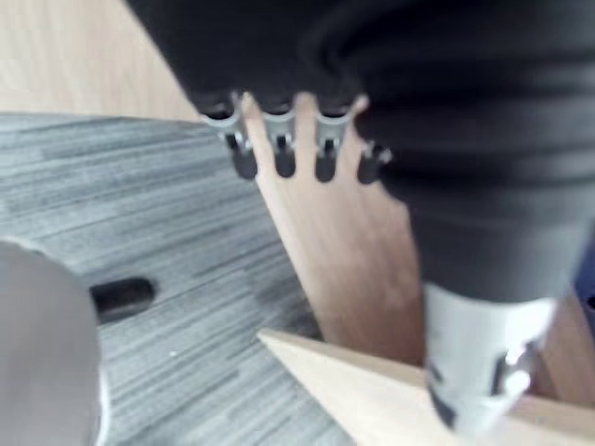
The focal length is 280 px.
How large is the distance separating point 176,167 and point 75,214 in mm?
189

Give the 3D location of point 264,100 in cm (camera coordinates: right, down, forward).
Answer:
(-1.6, -5.0, 11.1)

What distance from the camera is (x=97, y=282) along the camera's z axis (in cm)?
47.3

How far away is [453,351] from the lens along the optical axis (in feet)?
0.208

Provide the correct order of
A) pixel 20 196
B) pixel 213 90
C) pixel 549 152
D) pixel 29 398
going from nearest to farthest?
pixel 549 152 < pixel 213 90 < pixel 29 398 < pixel 20 196

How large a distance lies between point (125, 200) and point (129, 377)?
0.309m

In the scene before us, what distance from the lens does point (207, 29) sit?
65 mm

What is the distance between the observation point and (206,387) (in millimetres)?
521

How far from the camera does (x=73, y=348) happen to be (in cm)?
19.4

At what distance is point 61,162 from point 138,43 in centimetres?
27.9

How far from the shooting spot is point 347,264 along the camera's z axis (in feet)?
2.163

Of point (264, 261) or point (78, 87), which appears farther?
point (264, 261)

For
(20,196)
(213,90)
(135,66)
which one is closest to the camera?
(213,90)

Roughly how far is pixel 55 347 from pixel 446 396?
22.9 centimetres

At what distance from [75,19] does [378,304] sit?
704 millimetres

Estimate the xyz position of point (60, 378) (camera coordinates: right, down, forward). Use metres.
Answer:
(-0.156, 0.097, 0.177)

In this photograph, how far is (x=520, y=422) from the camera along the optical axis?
0.147m

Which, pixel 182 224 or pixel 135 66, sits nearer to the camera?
pixel 135 66

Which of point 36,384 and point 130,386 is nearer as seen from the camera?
point 36,384

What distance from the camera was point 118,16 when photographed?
30.3 centimetres

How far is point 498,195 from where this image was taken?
0.146ft

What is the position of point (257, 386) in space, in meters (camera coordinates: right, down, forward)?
(-0.093, 0.320, 0.565)

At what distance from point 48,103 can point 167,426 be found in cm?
55.2
